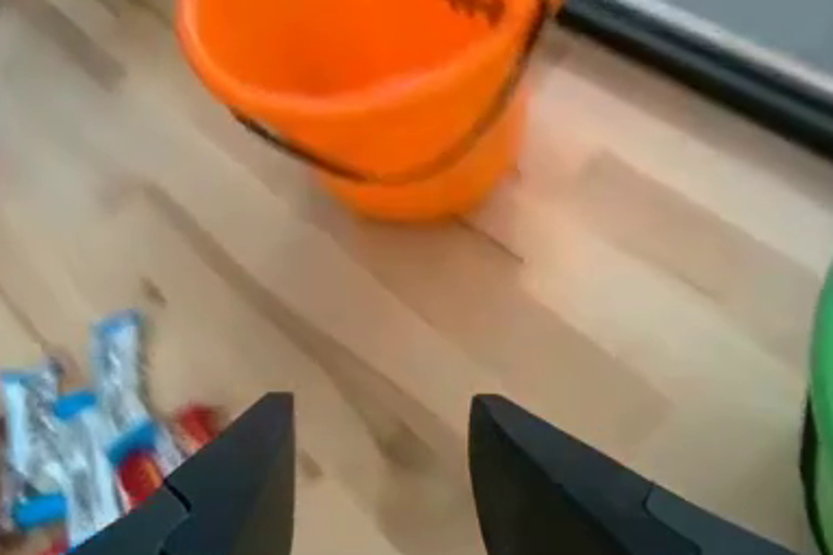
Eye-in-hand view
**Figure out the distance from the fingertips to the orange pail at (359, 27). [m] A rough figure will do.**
approx. 0.34 m

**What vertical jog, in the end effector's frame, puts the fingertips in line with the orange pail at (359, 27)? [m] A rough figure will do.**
up by 0.07 m

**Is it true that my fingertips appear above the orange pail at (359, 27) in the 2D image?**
no

